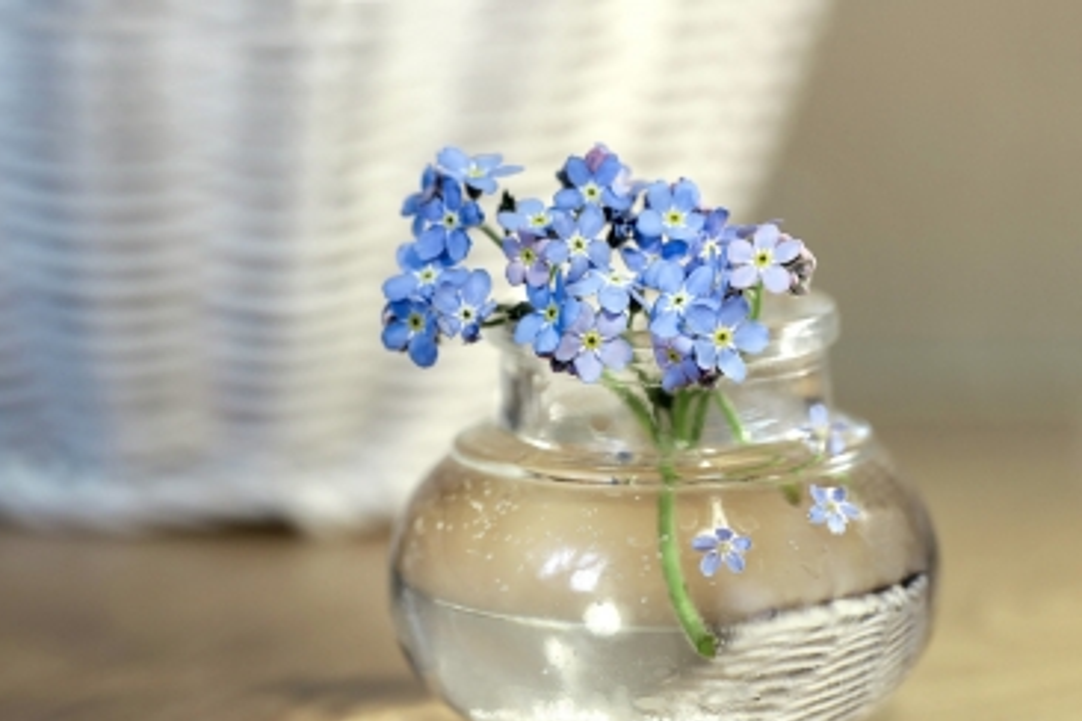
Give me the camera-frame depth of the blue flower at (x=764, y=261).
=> Its depth is about 26.8 cm.
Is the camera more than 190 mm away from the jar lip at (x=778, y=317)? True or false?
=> true
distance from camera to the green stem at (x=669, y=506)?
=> Roughly 27.7 cm.
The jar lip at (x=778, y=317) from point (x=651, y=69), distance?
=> I get 9.0 cm.
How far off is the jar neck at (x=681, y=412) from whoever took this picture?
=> Somewhere near 28.0 cm.
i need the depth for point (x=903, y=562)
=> About 28.5 cm from the camera.
